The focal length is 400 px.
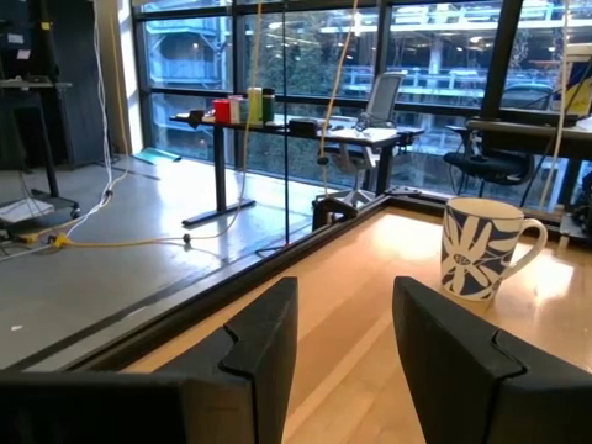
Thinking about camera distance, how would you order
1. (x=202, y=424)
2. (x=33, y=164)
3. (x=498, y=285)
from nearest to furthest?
(x=202, y=424), (x=498, y=285), (x=33, y=164)

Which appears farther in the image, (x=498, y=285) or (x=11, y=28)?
(x=11, y=28)

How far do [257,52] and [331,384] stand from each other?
3583 millimetres

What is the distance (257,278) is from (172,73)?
4.312 metres

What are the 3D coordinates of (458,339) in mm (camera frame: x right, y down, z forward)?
(28, 21, 69)

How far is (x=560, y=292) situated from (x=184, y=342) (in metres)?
0.466

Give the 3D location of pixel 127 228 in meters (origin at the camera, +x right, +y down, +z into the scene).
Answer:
(-1.183, 0.048, 2.800)

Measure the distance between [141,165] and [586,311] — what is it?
4.626 metres

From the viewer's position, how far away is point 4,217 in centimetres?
267.9

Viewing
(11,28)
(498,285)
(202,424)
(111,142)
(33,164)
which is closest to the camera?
(202,424)

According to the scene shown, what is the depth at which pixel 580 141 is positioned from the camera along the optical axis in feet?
2.926

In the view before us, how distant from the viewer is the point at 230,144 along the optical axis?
12.510 ft

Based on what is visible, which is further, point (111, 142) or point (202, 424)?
point (111, 142)

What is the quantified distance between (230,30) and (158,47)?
3.157 feet

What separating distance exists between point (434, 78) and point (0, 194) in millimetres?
3599

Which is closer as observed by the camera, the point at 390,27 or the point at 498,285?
the point at 498,285

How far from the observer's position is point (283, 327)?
0.079m

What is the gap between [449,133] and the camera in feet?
10.270

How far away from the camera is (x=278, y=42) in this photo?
3.495m

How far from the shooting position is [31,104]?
10.115ft

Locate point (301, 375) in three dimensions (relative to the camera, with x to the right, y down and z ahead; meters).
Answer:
(0.005, 0.136, 0.351)

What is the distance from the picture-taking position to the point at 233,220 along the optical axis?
3.063 metres

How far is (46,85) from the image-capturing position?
124.62 inches
